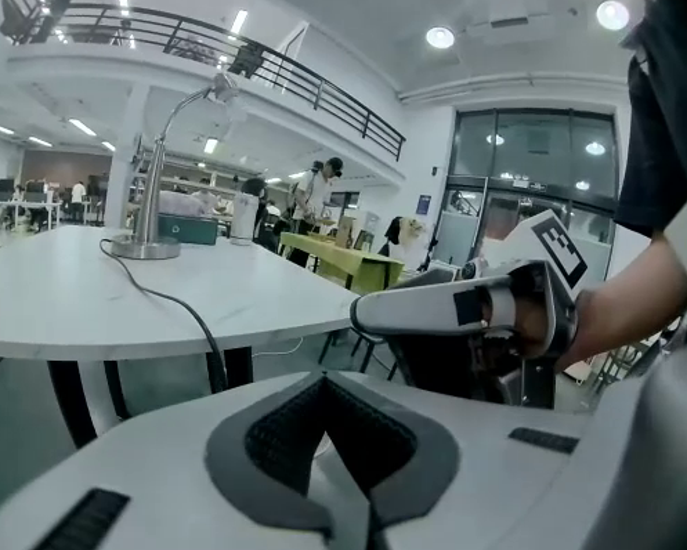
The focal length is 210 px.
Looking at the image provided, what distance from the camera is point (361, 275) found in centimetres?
187.8

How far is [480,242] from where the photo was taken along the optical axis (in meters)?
3.617

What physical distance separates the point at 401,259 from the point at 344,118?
304.5 centimetres

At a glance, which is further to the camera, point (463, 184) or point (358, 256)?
point (463, 184)

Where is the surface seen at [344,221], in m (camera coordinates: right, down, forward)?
(0.014, -0.414, 1.597)

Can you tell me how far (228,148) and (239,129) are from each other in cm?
98.4

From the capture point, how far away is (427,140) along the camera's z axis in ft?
13.241

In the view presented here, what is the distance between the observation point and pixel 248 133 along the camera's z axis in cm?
295.6

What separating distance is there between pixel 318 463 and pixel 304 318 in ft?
2.563

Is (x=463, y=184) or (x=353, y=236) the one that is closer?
(x=353, y=236)

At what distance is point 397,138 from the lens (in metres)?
4.319

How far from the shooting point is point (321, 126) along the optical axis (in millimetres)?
2896

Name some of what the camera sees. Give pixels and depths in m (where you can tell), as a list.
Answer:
- white table (46,306)
- yellow-green table (336,259): 1.437 m
- lamp (159,162)

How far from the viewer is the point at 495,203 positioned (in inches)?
132.95

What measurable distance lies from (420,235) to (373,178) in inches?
67.17

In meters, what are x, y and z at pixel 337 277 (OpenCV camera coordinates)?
(-0.055, 0.022, 2.139)

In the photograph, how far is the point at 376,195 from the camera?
5.051 m

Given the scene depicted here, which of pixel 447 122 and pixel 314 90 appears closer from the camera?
pixel 314 90
